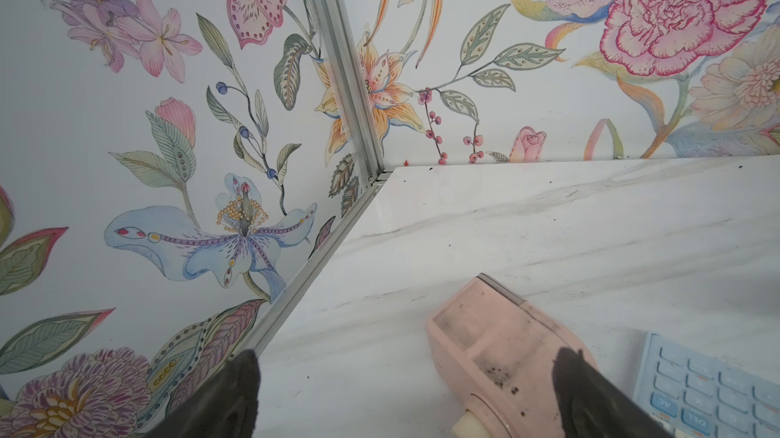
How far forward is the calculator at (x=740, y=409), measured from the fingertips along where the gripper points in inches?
1.1 in.
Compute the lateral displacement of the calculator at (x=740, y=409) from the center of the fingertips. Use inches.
6.7 in to the right.
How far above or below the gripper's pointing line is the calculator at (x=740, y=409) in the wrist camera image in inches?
2.8 in down.
